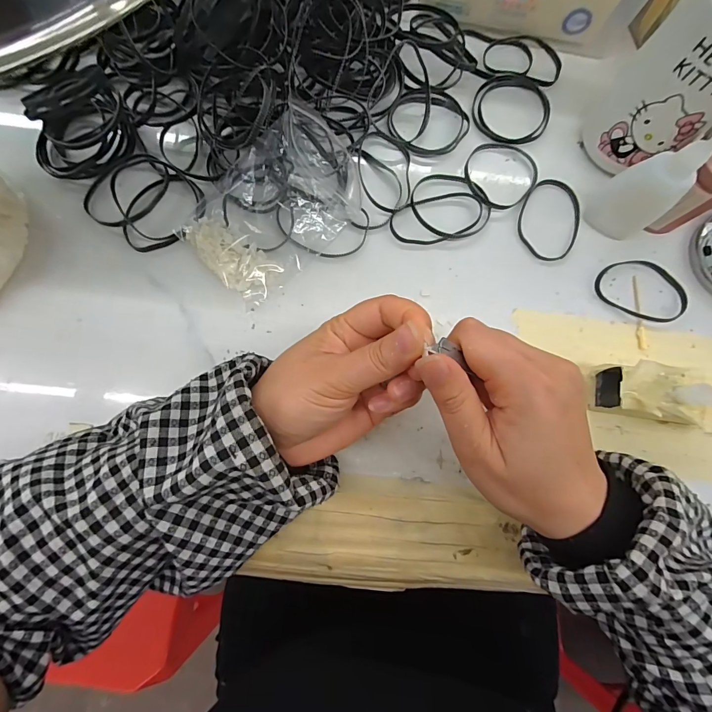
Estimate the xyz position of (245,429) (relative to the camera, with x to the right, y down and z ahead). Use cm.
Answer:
(-5.3, 3.5, 17.8)

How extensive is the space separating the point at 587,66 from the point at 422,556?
1.346 ft

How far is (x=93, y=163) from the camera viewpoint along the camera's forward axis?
0.912 ft

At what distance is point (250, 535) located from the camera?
219mm

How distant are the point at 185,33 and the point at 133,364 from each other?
0.261 meters

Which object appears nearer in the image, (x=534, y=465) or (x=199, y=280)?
(x=534, y=465)

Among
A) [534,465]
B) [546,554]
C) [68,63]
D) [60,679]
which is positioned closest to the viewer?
[534,465]

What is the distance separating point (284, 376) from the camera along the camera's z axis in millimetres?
196

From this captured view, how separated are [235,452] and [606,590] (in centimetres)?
18.2

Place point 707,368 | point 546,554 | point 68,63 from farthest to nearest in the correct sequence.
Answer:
point 68,63 > point 707,368 > point 546,554

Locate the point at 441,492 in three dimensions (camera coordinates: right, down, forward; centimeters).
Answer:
(6.0, 9.7, 26.1)

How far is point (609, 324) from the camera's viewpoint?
28.7 centimetres

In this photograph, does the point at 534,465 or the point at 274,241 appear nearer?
the point at 534,465

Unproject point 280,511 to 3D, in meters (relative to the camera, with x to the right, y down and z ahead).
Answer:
(-0.047, 0.097, 0.228)

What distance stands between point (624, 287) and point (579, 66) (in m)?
0.193

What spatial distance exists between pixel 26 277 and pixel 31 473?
158 millimetres

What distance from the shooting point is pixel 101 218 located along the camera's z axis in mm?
281

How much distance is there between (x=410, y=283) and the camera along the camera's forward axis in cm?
28.6

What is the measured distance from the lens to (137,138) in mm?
293

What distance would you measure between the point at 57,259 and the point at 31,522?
7.54 inches

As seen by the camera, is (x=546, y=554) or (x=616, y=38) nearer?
(x=546, y=554)

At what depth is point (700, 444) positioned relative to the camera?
272 mm

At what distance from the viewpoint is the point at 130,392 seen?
267 mm
